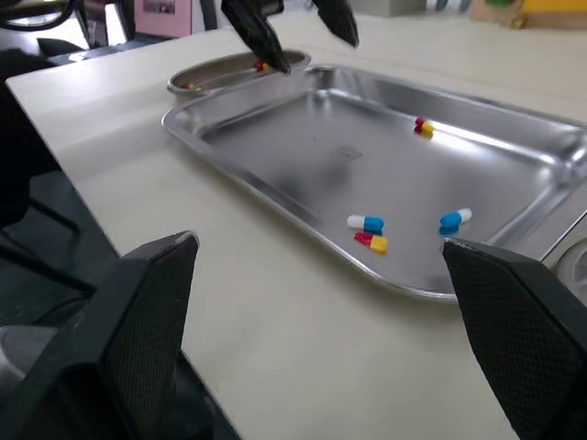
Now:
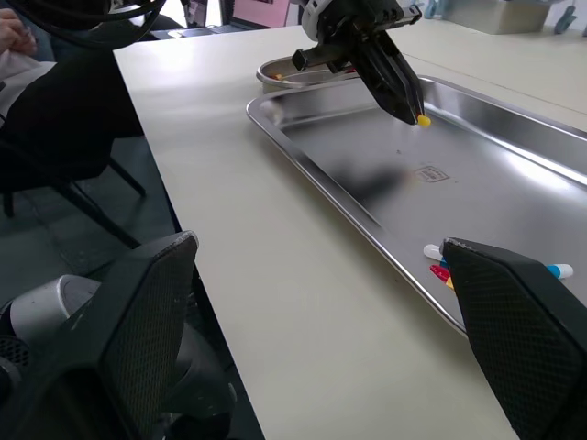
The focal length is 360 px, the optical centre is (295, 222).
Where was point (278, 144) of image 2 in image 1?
[200, 152]
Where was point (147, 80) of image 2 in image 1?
[53, 108]
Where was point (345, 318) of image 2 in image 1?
[287, 300]
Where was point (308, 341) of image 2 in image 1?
[257, 328]
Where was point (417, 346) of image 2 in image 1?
[355, 308]
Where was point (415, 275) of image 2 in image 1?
[339, 246]
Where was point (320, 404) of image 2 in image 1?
[276, 381]
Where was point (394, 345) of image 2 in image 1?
[335, 312]
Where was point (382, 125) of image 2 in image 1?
[297, 116]
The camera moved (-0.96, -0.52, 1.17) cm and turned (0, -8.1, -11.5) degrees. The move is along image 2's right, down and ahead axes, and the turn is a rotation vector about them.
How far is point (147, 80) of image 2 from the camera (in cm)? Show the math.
In image 1: (53, 108)
Lens distortion: small
Corrected for the turn = (53, 108) rotated by (0, 8.1, 11.5) degrees = (145, 79)
Disparity in x = 145 − 147 = -2 px, too small to triangulate
Estimated depth ≈ 46.3 cm
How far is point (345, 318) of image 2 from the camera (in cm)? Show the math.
In image 1: (287, 300)
Lens distortion: small
Corrected for the turn = (287, 300) rotated by (0, 8.1, 11.5) degrees = (322, 302)
Disparity in x = 322 − 345 = -23 px
Pixels from centre = 322 − 295 = 27 px
Depth = (focal length × move right − pixels from centre × move ahead) ÷ disparity = (360 × (-0.96) − 27 × 1.17) ÷ (-23) = (-345.6 − 31.59) ÷ (-23) = -377.19 ÷ (-23) = 16.4 cm
